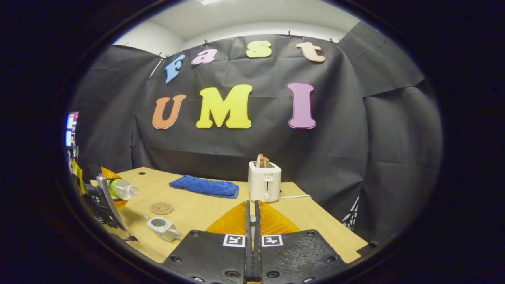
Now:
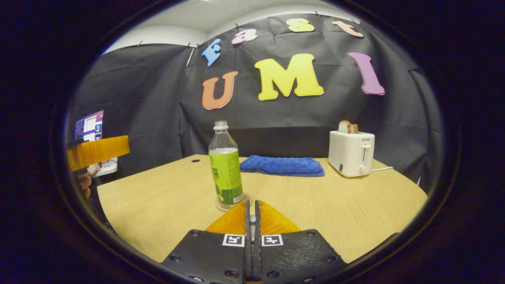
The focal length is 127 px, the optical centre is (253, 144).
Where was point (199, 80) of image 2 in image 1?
[154, 96]
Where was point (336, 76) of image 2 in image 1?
[267, 110]
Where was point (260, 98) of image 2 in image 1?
[197, 125]
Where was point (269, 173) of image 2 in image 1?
[193, 191]
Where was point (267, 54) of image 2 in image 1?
[213, 82]
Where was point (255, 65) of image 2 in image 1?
[200, 92]
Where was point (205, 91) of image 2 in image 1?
[157, 109]
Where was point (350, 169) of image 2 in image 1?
[256, 196]
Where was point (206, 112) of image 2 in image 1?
[154, 130]
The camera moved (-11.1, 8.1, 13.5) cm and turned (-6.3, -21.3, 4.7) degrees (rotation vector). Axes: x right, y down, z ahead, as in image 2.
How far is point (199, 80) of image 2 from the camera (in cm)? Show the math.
In image 1: (154, 96)
Lens distortion: too large to triangulate
Estimated depth ≈ 84.4 cm
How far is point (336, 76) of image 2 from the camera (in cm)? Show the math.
In image 1: (267, 110)
Lens distortion: too large to triangulate
Estimated depth ≈ 43.3 cm
